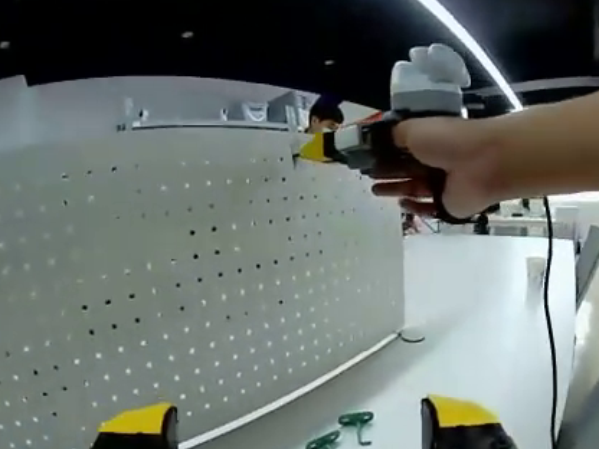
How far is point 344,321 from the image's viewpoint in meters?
0.458

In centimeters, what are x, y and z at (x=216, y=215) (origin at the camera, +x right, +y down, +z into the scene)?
(-9.1, -1.2, 33.0)

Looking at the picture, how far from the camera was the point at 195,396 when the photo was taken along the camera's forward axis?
29.9 cm

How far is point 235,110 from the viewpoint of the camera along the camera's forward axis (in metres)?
2.790

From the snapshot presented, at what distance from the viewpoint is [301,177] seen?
40.7 centimetres

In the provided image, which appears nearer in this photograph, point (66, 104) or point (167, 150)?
point (167, 150)

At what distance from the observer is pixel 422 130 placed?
0.727 feet

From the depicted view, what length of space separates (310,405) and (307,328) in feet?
0.366

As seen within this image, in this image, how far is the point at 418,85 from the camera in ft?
0.771

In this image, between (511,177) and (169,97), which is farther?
(169,97)

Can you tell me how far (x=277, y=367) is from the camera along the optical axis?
1.229 feet

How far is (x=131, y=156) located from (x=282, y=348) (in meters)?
0.301

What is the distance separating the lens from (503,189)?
18.2cm

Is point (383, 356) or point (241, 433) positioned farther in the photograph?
point (383, 356)

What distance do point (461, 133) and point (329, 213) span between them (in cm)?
26.1

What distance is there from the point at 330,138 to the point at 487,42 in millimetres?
3885

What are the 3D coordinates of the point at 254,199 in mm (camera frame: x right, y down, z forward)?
(-54, -31, 361)

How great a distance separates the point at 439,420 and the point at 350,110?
4453 millimetres

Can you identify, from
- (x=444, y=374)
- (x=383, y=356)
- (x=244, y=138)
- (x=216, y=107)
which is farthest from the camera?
(x=216, y=107)

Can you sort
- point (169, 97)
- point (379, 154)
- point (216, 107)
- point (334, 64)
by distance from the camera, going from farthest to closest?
1. point (334, 64)
2. point (216, 107)
3. point (169, 97)
4. point (379, 154)

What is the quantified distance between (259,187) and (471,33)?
3.155 metres

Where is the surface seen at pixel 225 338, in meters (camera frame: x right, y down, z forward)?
(-0.087, 0.132, 0.329)

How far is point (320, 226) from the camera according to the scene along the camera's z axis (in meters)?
0.428
